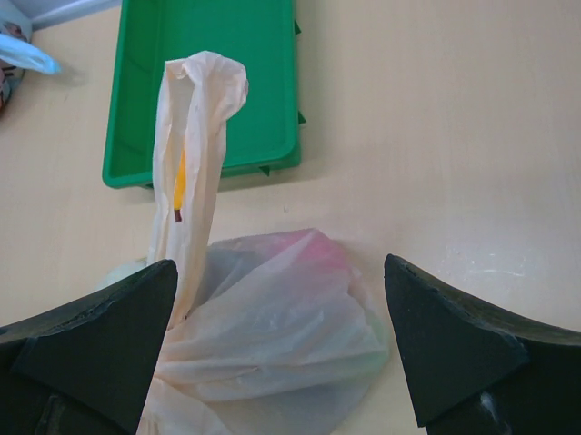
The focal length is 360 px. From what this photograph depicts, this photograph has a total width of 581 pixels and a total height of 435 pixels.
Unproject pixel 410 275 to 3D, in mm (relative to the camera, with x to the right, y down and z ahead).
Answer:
(40, 19, 118)

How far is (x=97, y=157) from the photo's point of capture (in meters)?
0.53

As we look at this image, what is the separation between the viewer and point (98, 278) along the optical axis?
1.555ft

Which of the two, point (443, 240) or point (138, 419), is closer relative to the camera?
point (138, 419)

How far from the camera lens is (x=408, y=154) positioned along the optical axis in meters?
0.37

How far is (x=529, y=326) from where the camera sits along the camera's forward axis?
0.08 m

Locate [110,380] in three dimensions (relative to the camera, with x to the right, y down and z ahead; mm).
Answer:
(-48, 44, 95)

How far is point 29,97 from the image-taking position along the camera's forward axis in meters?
0.63

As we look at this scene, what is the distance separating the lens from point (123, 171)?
1.490ft

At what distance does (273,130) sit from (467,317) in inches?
14.99

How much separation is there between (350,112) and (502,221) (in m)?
0.19

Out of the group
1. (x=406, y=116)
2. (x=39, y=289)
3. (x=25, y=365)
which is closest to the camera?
(x=25, y=365)

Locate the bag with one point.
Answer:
(272, 335)

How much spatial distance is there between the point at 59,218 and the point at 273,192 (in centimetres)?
34.2

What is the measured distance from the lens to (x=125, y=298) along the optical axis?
104 millimetres

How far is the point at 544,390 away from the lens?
0.184 ft

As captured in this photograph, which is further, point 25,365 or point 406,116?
point 406,116

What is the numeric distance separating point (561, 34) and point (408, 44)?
144 millimetres
